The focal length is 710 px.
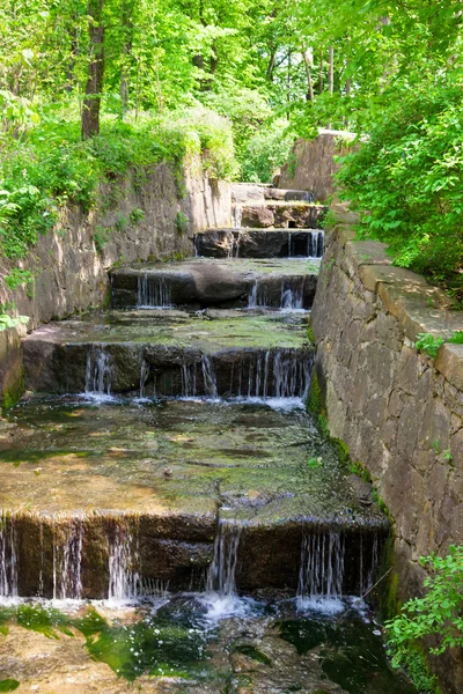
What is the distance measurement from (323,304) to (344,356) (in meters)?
1.55

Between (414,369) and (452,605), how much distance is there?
1.63m

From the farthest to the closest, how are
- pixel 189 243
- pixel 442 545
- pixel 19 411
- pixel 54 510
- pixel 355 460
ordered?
pixel 189 243, pixel 19 411, pixel 355 460, pixel 54 510, pixel 442 545

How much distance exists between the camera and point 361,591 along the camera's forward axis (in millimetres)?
4684

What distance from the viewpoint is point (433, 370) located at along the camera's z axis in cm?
408

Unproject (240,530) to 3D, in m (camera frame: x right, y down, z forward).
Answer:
(0.06, 1.19, 4.56)

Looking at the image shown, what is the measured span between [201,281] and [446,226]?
6.08 metres

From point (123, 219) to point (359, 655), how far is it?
8148 millimetres

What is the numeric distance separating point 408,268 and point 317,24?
2.81 m

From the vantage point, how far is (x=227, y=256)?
13422 millimetres

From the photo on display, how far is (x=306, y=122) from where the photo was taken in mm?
7066

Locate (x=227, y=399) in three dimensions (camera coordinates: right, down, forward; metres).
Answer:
(-0.04, 0.57, 7.69)

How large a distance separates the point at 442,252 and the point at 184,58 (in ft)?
46.4

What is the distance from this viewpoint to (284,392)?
25.4 ft

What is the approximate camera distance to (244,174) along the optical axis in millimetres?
22688

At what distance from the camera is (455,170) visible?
4453 millimetres

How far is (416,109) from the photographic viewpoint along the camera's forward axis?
5277mm

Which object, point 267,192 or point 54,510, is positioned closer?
point 54,510

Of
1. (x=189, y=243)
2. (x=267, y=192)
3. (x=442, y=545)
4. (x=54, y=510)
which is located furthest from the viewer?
(x=267, y=192)

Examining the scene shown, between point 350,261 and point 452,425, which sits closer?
point 452,425

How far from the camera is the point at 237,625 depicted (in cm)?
430

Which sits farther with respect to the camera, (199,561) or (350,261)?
(350,261)

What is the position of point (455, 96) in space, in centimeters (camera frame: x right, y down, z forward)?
(162, -181, 509)
